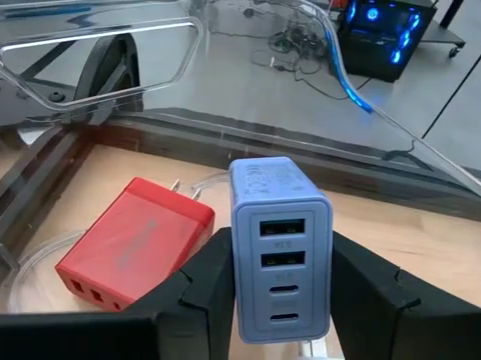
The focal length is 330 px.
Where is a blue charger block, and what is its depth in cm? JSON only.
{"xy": [280, 249], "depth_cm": 8.6}
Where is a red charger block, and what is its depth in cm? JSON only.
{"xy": [132, 240], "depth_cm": 14.0}
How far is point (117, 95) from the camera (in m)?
0.216
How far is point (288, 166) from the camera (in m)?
0.118
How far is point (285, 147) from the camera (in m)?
0.216
